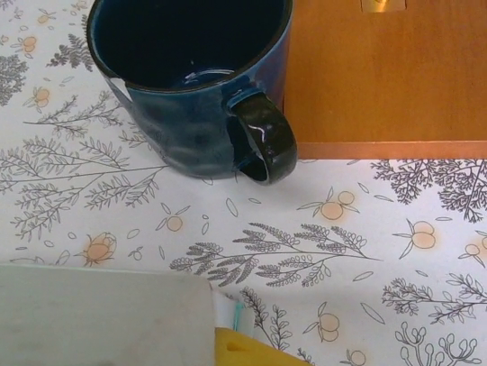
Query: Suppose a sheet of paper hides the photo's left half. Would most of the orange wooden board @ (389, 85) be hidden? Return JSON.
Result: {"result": "no"}
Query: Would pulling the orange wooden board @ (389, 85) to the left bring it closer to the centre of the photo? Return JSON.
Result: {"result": "yes"}
